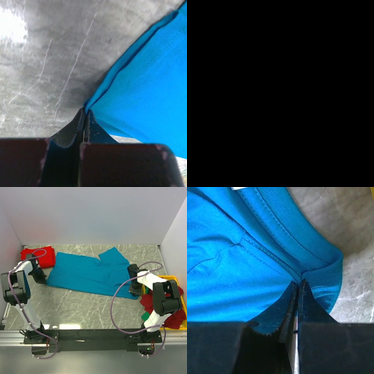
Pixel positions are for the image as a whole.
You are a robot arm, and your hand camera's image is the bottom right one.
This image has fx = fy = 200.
How much space is there between your fingertips and the seamed cloth at 214,256?
1: 2.4 inches
2: 1.3 inches
1: 2.4 inches
